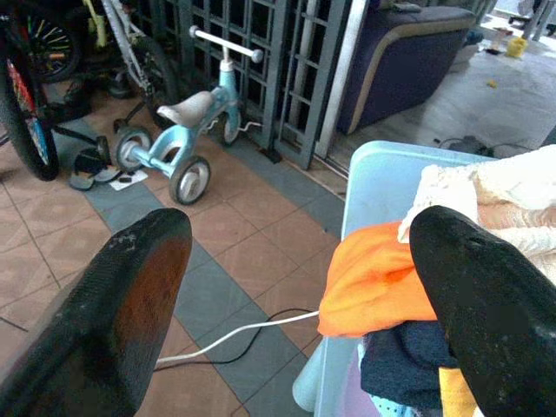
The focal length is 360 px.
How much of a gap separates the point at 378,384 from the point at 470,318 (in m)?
0.179

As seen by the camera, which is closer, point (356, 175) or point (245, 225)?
point (356, 175)

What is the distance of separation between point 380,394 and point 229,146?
132.8 centimetres

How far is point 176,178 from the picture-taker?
1.118 meters

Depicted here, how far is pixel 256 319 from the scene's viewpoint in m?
0.949

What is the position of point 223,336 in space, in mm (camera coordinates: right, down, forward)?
(-145, 327, 905)

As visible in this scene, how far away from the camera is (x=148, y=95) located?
1.403 meters

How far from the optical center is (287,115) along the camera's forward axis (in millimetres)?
1385

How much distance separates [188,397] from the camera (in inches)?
31.48

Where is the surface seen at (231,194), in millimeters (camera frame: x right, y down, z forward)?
(-175, -52, 1272)

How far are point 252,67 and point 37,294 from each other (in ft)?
3.402

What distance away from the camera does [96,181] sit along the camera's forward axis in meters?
1.235

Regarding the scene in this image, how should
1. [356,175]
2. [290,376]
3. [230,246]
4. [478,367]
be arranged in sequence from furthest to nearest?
[230,246]
[290,376]
[356,175]
[478,367]

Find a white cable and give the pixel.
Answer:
(234,332)

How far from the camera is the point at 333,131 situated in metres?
1.389

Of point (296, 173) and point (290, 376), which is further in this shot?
point (296, 173)

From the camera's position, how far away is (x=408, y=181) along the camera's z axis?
42.0cm

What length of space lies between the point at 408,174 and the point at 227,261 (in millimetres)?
748
